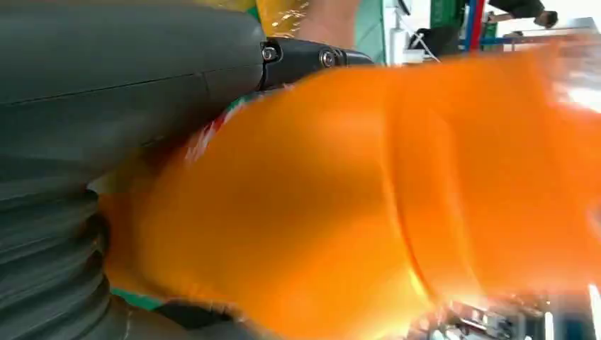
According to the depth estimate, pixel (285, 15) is 414 mm from the camera.
